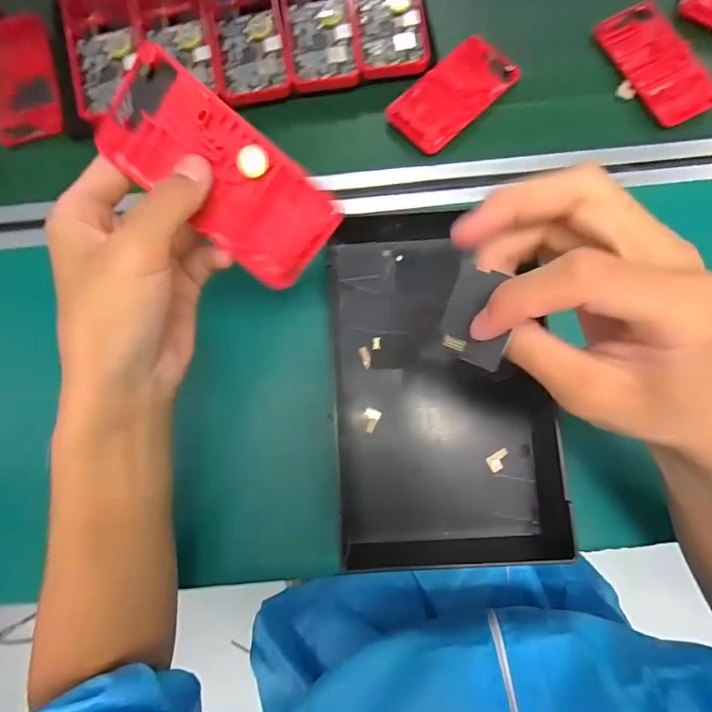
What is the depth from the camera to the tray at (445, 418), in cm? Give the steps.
Edges: (436, 212), (454, 567)
Actual size across the view: about 29.1 cm
Size in pixels = sqrt((454 - 436)^2 + (567 - 212)^2) = 355 px
Focal length: about 420 px
Distance = focal length * actual size / size in pixels = 420 * 29.1 / 355 = 34.4 cm
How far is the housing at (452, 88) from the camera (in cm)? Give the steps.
Edges: (404, 137), (500, 51)
Actual size across the view: about 11.7 cm
Size in pixels = sqrt((500 - 404)^2 + (137 - 51)^2) = 129 px
Distance = focal length * actual size / size in pixels = 420 * 11.7 / 129 = 38.1 cm
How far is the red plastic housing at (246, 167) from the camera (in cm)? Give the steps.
Edges: (119, 88), (316, 255)
Actual size across the view: about 13.9 cm
Size in pixels = sqrt((316 - 119)^2 + (255 - 88)^2) = 258 px
Distance = focal length * actual size / size in pixels = 420 * 13.9 / 258 = 22.6 cm
